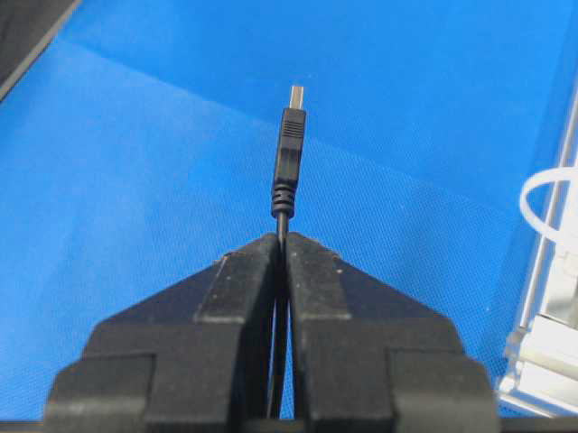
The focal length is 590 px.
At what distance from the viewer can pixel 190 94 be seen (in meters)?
0.291

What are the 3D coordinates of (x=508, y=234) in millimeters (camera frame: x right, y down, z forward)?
(98, 4, 256)

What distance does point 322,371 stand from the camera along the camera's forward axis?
71 mm

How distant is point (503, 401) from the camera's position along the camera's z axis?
0.218 metres

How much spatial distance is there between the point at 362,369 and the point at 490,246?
0.200 metres

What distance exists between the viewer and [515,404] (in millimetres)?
214

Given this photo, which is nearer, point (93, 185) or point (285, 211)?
point (285, 211)

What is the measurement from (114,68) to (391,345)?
0.867 ft

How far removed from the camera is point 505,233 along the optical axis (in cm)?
25.6

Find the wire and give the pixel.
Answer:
(289, 148)

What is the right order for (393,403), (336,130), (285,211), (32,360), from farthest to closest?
(336,130)
(32,360)
(285,211)
(393,403)

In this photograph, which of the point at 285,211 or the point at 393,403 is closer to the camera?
the point at 393,403

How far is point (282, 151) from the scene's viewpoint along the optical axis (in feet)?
0.552

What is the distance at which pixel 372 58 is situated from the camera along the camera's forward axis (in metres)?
0.298

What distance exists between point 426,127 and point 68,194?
0.170 m

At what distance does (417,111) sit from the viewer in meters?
0.284

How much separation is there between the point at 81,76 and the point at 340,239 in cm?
15.8

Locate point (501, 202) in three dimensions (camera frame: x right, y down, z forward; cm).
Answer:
(9.7, -1.0, 26.3)
